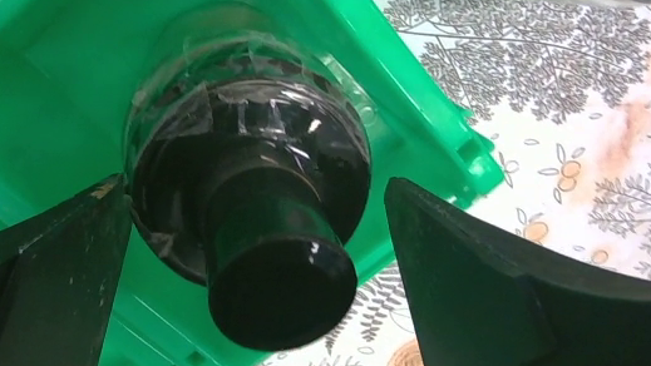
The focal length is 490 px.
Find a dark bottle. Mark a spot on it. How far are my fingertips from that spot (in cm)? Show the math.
Where the fingertips would meet: at (259, 188), depth ~ 14.9 cm
Dark bottle: at (250, 164), depth ~ 9.3 cm
Forward = object depth - fingertip depth = 9.3 - 14.9 = -5.6 cm
Right of the fingertips ~ -0.1 cm
Down from the fingertips ~ -1.1 cm
Straight-line distance = sqrt(forward**2 + right**2 + down**2) = sqrt((-5.6)**2 + (-0.1)**2 + (-1.1)**2) = 5.7 cm
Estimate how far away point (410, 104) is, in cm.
14.2
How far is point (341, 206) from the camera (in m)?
0.109
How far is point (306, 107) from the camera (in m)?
0.101
